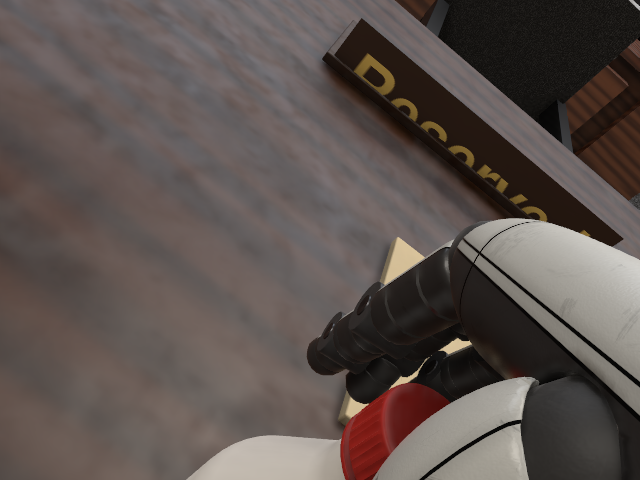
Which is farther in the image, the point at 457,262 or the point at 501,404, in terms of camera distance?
the point at 457,262

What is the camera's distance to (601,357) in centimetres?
9.7

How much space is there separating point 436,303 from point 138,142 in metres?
0.386

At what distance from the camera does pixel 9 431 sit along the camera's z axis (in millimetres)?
316

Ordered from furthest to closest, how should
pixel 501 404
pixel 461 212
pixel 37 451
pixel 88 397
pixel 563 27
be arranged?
pixel 563 27 > pixel 461 212 > pixel 88 397 > pixel 37 451 > pixel 501 404

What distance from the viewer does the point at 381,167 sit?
72.0 centimetres

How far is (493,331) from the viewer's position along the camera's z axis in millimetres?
131

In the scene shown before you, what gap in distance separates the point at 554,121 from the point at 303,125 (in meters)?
1.490

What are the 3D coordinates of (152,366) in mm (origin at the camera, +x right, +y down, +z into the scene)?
(-110, 83, 387)

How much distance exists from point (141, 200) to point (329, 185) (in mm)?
226

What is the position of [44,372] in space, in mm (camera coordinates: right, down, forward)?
(-161, 78, 345)

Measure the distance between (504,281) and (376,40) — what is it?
69.3 centimetres

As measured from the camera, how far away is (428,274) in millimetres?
185

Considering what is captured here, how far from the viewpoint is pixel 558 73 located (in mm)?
1978

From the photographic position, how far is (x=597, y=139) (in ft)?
8.652

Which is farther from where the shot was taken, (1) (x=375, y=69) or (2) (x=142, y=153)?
(1) (x=375, y=69)

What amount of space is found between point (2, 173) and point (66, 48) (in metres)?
0.168

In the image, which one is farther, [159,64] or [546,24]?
[546,24]

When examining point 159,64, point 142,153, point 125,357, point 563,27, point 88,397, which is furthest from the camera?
point 563,27

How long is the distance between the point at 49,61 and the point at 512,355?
0.497 metres

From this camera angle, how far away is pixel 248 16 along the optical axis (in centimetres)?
75.5

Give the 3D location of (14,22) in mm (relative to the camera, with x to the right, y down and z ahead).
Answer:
(-261, -186, 503)

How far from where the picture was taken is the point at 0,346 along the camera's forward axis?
1.113 ft
